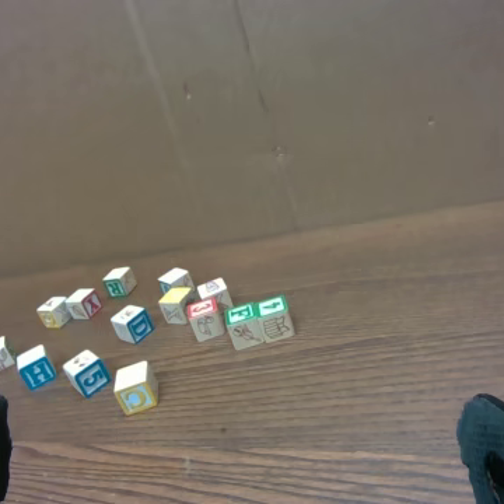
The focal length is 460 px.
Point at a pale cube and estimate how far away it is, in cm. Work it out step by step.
Position in the image: (135, 387)
Endpoints: (128, 365), (143, 411)
Span in pixels = sqrt((143 - 128)^2 + (411 - 365)^2) = 48 px
Real span ≈ 4.2 cm
Distance from the camera = focal length * real span / span in pixels = 460 * 4.2 / 48 = 40.2 cm
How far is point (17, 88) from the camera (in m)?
0.69
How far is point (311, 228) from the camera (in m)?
0.65
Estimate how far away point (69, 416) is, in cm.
42.5
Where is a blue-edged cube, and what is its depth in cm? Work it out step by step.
Position in the image: (86, 371)
Endpoints: (75, 356), (99, 391)
Span in pixels = sqrt((99 - 75)^2 + (391 - 356)^2) = 42 px
Real span ≈ 4.2 cm
Distance from the camera = focal length * real span / span in pixels = 460 * 4.2 / 42 = 46.0 cm
